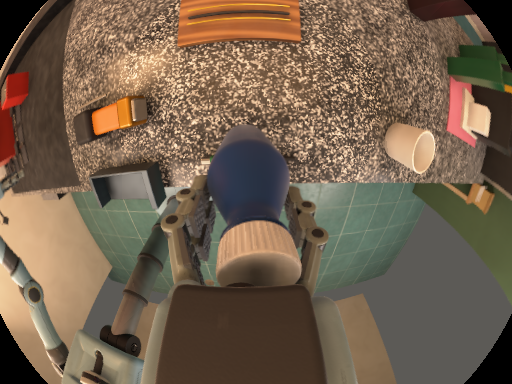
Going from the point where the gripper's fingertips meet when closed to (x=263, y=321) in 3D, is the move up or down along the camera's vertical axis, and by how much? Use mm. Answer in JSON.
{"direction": "down", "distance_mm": 18}

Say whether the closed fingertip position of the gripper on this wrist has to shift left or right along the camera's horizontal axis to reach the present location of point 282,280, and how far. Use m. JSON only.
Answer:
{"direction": "right", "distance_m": 0.017}

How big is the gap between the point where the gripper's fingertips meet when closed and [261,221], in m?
0.083

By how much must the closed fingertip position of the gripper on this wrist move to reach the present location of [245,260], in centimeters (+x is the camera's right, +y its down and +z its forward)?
(0.3, 1.4, -9.5)

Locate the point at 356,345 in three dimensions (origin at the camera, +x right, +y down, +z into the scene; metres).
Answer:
(1.746, 2.666, 1.725)

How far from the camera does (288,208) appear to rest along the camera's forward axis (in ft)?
0.429

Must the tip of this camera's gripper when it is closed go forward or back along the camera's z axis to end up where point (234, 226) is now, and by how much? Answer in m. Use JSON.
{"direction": "back", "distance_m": 0.080}

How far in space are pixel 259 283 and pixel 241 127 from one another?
177 mm

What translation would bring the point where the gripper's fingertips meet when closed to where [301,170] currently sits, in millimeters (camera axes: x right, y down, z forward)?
(102, -52, 202)

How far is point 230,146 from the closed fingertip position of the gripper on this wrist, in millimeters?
51

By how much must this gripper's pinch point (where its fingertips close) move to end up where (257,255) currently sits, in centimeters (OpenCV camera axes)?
(0.7, 1.2, -9.6)

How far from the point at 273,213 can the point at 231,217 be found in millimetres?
20

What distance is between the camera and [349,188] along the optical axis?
141.9 cm

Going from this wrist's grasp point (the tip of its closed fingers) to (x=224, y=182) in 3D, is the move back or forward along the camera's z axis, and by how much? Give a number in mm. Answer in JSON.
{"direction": "back", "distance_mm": 49}

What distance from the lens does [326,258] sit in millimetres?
1886

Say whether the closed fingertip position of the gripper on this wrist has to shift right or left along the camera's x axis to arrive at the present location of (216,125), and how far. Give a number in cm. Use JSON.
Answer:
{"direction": "left", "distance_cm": 6.7}

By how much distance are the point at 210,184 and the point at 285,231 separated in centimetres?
6.9

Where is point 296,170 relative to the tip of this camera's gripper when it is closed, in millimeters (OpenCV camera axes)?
(91, -52, 202)

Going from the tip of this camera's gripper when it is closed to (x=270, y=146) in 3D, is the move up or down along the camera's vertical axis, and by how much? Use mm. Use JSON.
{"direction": "up", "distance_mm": 40}

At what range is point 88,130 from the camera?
207 millimetres
